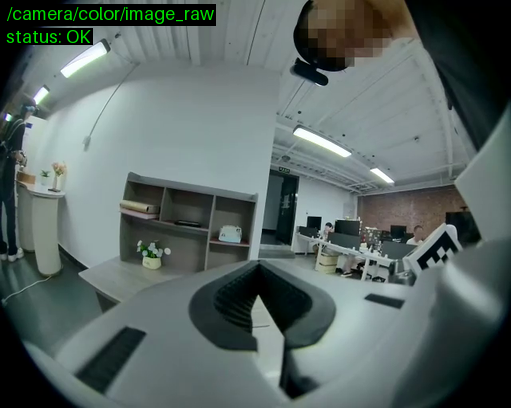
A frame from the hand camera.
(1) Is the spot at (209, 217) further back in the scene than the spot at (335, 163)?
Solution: No
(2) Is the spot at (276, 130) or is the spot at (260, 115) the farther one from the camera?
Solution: The spot at (276, 130)
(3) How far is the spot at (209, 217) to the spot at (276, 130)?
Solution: 6.8 feet
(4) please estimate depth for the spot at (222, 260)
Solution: 2.5 feet
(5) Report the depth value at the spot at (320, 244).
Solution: 8.2 feet
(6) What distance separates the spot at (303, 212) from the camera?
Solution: 11.9 feet
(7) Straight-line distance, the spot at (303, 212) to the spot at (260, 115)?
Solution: 10.7 feet
